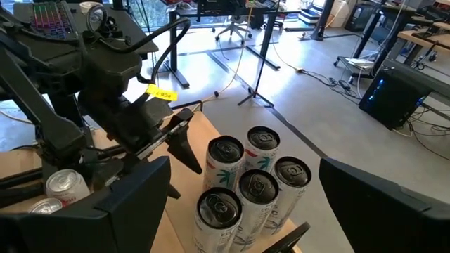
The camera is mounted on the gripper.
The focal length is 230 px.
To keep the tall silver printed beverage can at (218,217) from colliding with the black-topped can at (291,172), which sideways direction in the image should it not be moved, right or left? right
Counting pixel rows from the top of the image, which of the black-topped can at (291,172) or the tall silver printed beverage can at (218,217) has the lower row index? the black-topped can
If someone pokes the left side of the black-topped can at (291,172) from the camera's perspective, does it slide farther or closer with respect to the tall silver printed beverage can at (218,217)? farther
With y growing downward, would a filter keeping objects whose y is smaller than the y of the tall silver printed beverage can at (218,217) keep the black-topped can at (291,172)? yes
